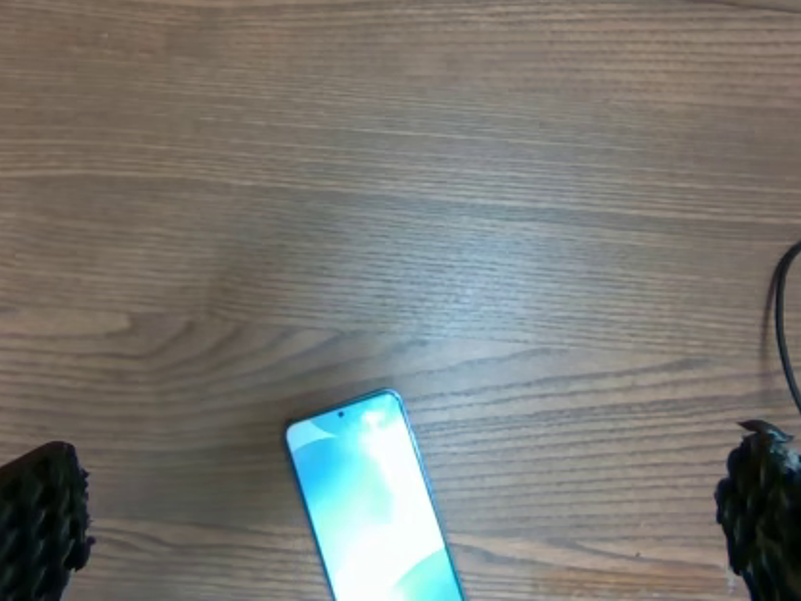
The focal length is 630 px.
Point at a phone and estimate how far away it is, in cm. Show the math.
Pixel: (372, 507)
Edges: (312, 529), (429, 492)
Apparent size = sqrt((429 - 312)**2 + (529 - 492)**2) = 123 px
Physical size ~ 7.5 cm
Depth = focal length * physical size / apparent size = 630 * 7.5 / 123 = 38.4 cm
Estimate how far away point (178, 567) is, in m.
0.373
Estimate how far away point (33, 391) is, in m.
0.380
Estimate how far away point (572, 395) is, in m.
0.408
